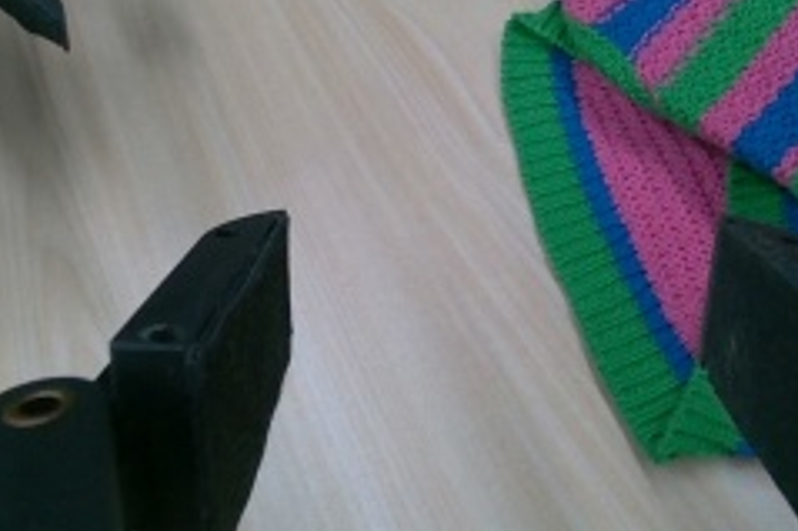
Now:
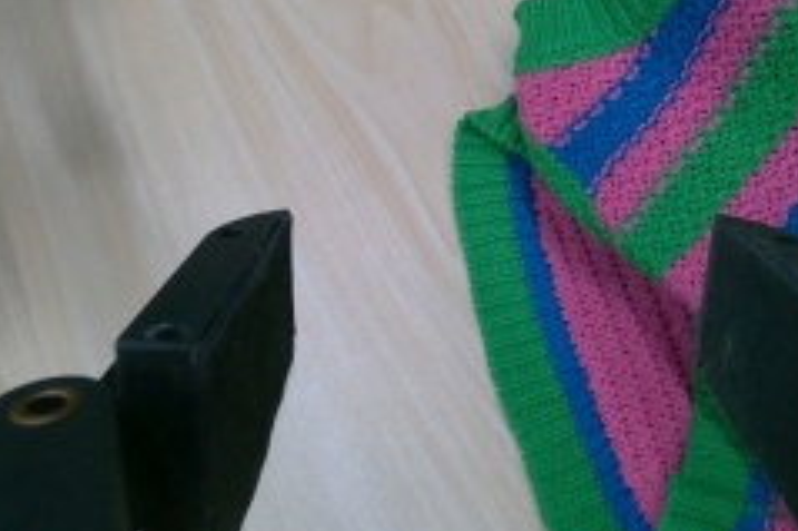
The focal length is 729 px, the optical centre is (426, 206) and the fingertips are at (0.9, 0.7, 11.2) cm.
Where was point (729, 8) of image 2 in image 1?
out of view
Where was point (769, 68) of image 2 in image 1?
out of view
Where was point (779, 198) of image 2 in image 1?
out of view
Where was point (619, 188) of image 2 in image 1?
[656, 54]
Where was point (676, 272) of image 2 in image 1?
[709, 115]
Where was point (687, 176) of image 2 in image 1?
[717, 40]
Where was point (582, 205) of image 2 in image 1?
[623, 70]
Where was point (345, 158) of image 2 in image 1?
[400, 66]
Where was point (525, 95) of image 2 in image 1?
out of view
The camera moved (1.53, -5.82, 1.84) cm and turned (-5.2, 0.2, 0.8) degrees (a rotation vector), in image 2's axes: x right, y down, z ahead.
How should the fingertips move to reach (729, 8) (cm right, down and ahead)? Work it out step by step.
In image 1: out of view, so can't triangulate
Depth ≈ 17.0 cm
Right of the camera = (x - centre x) × depth / focal length = (729 - 426) × 17.0 / 729 = 7.1 cm
Down from the camera = (y - centre y) × depth / focal length = (8 - 206) × 17.0 / 729 = -4.6 cm
Offset = (right, down, depth) - fingertips = (7.1, -4.6, 17.0) - (0.9, 0.7, 11.2) = (6.2, -5.3, 5.8) cm
Between the fingers? no
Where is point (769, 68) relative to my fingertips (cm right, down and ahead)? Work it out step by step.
In image 1: out of view, so can't triangulate
Depth ≈ 16.8 cm
Right of the camera = (x - centre x) × depth / focal length = (769 - 426) × 16.8 / 729 = 7.9 cm
Down from the camera = (y - centre y) × depth / focal length = (68 - 206) × 16.8 / 729 = -3.2 cm
Offset = (right, down, depth) - fingertips = (7.9, -3.2, 16.8) - (0.9, 0.7, 11.2) = (7.0, -3.9, 5.6) cm
Between the fingers? no
